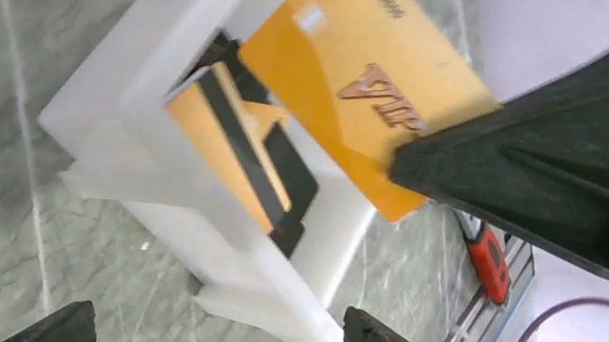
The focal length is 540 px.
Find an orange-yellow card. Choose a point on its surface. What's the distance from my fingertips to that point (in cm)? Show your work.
Where the fingertips would meet: at (218, 316), depth ≈ 14.9 cm
Orange-yellow card: at (346, 54), depth ≈ 18.1 cm
Ahead = object depth - fingertip depth = 18.1 - 14.9 = 3.2 cm
Right of the fingertips ≈ 4.2 cm
Down from the fingertips ≈ -8.4 cm
Straight-line distance = sqrt(ahead^2 + right^2 + down^2) = sqrt(3.2^2 + 4.2^2 + (-8.4)^2) = 9.9 cm
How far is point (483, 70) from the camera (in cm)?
49.1
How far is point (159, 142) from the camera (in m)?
0.149
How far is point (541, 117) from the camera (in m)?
0.166
